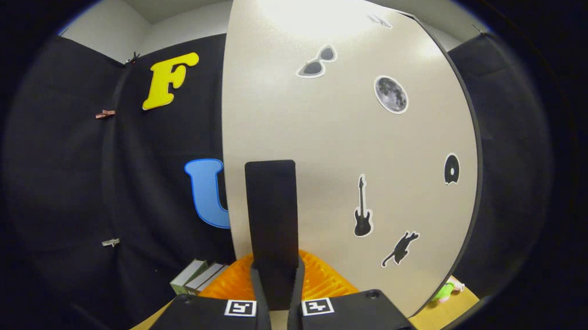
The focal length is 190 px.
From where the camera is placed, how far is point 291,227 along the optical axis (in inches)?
4.86

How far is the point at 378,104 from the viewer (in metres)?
0.177

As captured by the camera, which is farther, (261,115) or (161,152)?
(161,152)

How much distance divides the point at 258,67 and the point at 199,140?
521 mm

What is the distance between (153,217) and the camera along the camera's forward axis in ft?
1.749

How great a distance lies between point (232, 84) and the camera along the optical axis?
15.9 centimetres

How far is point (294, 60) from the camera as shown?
0.546ft

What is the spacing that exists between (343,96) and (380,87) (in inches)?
2.02

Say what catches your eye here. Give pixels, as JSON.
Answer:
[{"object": "desk", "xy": [450, 311]}]

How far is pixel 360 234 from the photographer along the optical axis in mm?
178

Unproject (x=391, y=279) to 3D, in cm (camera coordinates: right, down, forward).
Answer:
(13.7, 17.4, 18.6)

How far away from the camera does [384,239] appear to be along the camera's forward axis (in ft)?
0.597

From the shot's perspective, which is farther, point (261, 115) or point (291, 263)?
point (261, 115)

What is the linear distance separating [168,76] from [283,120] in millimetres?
777

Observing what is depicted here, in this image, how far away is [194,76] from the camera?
0.596 m

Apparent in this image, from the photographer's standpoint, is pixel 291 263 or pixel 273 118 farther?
pixel 273 118

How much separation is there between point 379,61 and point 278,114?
14.9cm

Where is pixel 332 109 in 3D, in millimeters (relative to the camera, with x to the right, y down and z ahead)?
(38, -61, 172)
